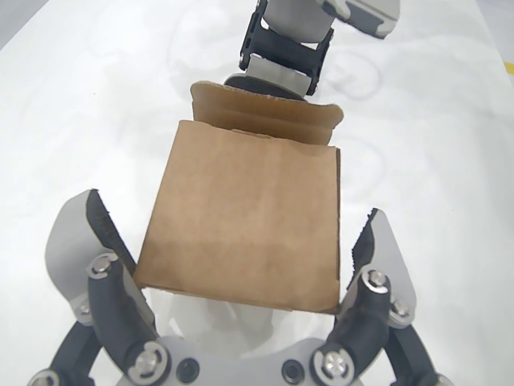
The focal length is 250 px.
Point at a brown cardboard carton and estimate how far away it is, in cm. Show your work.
Pixel: (244, 224)
Opposite edges: (234, 301), (268, 96)
Span in pixels = sqrt((268 - 234)**2 + (301 - 96)**2) = 208 px
True span ~ 9.2 cm
Depth = focal length * true span / span in pixels = 250 * 9.2 / 208 = 11.1 cm
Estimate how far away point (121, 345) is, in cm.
6.1
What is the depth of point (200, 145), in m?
0.12
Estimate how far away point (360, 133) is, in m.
0.23
